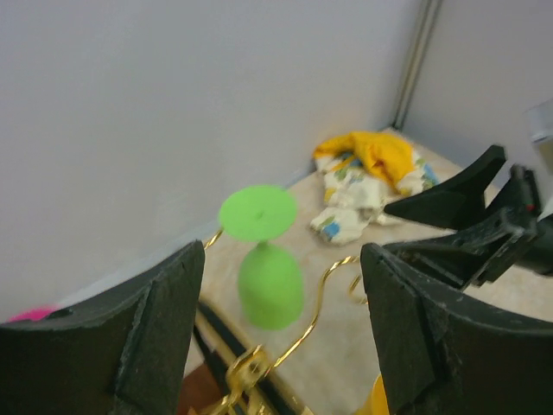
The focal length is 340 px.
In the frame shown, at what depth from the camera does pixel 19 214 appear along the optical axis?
418mm

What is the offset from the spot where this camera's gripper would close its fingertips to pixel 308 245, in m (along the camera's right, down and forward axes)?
(0.048, 0.048, 0.466)

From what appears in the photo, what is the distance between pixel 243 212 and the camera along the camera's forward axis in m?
0.32

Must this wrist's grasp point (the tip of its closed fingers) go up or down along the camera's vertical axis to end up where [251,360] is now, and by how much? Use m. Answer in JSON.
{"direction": "down", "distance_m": 0.072}

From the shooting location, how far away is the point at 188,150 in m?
0.53

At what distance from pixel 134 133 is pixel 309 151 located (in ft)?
1.28

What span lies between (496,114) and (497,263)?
57.9cm

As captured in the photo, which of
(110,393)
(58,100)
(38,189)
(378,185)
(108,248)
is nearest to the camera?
(110,393)

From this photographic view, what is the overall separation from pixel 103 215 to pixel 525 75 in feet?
2.58

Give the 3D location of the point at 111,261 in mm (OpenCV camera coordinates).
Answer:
(-282, 89, 556)

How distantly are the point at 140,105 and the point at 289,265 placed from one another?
284 mm

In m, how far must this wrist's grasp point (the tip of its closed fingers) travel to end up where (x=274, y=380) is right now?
0.10

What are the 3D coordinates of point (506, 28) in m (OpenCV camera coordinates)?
(0.420, -0.333, 0.621)

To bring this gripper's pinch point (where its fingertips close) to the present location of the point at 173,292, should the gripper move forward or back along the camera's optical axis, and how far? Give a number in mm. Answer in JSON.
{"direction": "back", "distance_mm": 40}

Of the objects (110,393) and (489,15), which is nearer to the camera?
(110,393)

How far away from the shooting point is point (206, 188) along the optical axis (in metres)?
0.60

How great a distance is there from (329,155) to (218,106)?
0.991 ft

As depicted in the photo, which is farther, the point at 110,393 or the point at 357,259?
the point at 357,259

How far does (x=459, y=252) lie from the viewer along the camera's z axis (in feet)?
0.90

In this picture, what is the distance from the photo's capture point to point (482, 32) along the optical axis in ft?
2.14

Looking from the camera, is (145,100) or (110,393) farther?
(145,100)

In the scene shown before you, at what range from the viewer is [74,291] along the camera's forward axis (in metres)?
0.54

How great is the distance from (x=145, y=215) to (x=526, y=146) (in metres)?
0.75

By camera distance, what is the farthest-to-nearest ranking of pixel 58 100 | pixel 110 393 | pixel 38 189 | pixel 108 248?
pixel 108 248 > pixel 38 189 > pixel 58 100 > pixel 110 393

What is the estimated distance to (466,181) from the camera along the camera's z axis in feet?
1.01

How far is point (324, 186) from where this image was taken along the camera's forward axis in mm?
720

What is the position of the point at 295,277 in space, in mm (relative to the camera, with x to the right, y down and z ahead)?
(16, 79, 389)
